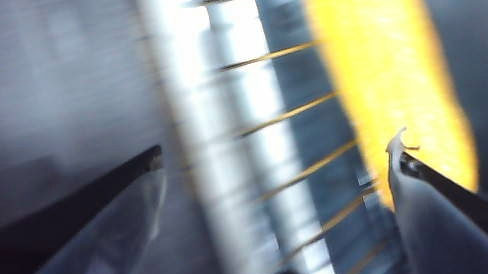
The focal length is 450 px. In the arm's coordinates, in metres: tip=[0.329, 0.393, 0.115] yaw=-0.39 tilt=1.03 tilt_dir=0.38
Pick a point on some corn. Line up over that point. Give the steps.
Corn: pixel (382, 52)
Spot straight below the gripper: (103, 168)
Offset right in the picture ~ 0.062 m
Offset up in the picture ~ 0.048 m
Picture right, in the arm's axes = (cos(yaw), sin(yaw)) = (cos(-0.39), sin(-0.39)) = (0.925, -0.380)
Picture up, in the arm's axes = (-sin(yaw), cos(yaw)) = (0.380, 0.925)
Move = offset right * picture right + offset up * picture up = 0.062 * (0.925, -0.380) + 0.048 * (0.380, 0.925) = (0.076, 0.021) m
Target = tip + move = (0.329, 0.393) + (0.076, 0.021) = (0.405, 0.414) m
Length of the move = sqrt(0.076**2 + 0.021**2) = 0.079 m
Lined up before the move (within 0.02 m)? 0.079 >= 0.02, so no
